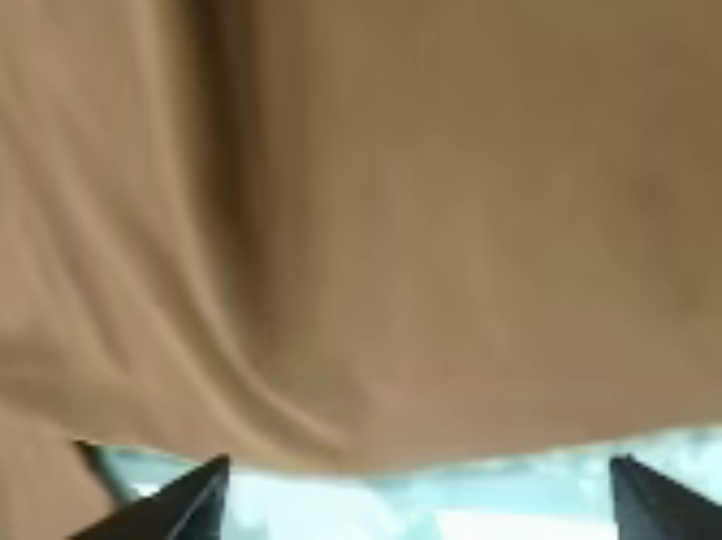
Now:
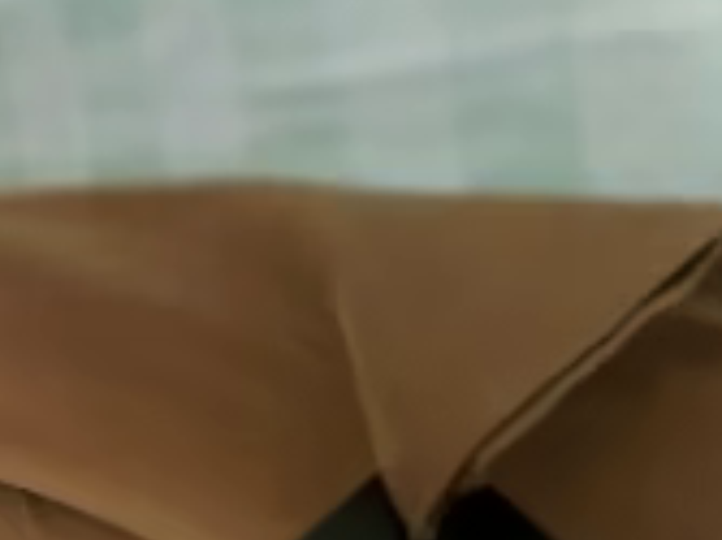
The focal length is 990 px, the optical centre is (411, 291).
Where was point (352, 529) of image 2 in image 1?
on the gripper
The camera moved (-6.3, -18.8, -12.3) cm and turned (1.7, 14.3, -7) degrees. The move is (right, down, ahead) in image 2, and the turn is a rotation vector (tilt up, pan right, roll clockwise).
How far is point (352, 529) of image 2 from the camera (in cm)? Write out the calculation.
Same point in image 1: it moves with the camera, so can't triangulate
Depth by eye ≈ 15.4 cm
